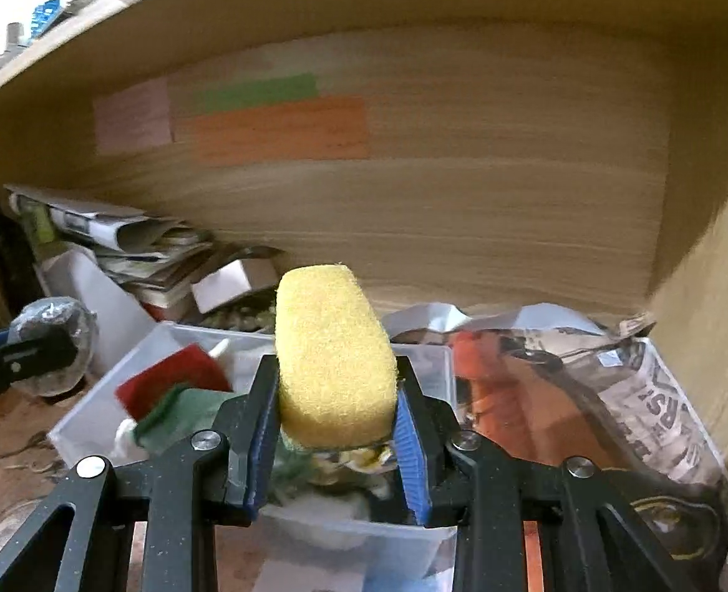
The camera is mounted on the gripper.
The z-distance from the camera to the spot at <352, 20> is 27 centimeters.
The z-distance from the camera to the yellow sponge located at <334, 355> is 11 centimeters.
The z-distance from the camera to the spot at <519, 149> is 33 centimeters.
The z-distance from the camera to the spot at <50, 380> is 14 centimeters.
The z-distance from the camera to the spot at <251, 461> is 7 centimeters.
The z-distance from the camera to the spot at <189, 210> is 44 centimeters.
